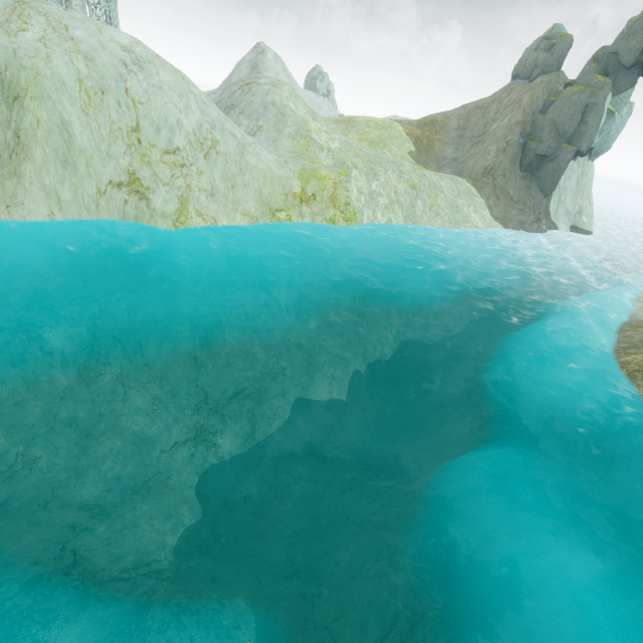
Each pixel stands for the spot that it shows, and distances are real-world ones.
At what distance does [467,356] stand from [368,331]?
7398mm

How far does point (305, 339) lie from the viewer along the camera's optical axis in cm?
1919

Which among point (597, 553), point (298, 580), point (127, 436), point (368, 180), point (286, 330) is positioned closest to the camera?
point (597, 553)

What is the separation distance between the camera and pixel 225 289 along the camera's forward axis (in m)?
17.9

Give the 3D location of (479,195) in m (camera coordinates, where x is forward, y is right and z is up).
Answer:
(34.09, 16.78, 13.37)

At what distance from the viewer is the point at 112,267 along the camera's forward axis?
56.9 ft

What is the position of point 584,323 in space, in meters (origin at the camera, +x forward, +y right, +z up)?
(19.44, 15.88, -0.09)

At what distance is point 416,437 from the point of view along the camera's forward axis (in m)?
19.7

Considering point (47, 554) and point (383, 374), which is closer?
point (47, 554)

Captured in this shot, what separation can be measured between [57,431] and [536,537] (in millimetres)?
17255

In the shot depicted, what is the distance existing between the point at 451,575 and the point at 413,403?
12.1 m

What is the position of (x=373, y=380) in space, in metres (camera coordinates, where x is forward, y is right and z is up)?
(22.34, 3.60, -4.08)

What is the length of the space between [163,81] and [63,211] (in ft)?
29.9

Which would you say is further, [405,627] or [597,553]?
[405,627]

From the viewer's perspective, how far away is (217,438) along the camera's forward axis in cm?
1517

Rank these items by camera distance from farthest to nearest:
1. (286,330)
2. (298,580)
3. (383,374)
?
(383,374)
(286,330)
(298,580)

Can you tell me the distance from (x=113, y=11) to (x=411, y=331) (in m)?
47.6

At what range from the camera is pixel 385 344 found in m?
23.3

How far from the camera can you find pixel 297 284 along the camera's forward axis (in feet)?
67.1

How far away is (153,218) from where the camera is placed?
17.5 meters

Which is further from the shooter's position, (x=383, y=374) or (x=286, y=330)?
(x=383, y=374)

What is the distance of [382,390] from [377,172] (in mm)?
18241

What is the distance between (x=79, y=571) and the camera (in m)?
8.96
